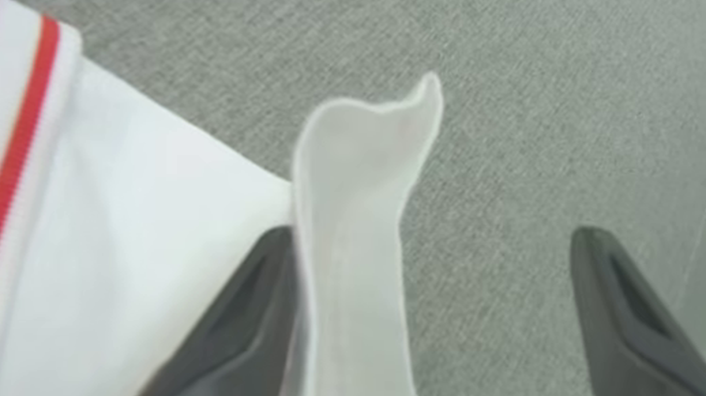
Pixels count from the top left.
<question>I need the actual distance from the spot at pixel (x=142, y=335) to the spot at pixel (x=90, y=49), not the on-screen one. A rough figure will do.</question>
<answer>About 0.07 m</answer>
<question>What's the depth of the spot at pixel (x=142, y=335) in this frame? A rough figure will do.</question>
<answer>About 0.13 m</answer>
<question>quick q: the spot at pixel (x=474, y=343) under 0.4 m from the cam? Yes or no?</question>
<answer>Yes</answer>
